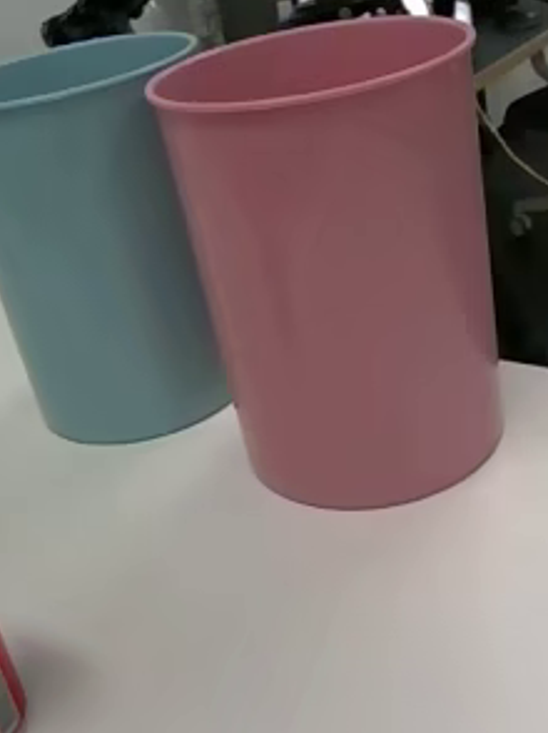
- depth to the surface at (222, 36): 212.7 cm
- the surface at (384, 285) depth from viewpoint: 45.0 cm
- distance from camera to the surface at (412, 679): 41.6 cm
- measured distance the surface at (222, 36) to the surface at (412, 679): 192.4 cm
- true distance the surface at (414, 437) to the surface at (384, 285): 8.8 cm
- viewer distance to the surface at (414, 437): 49.5 cm
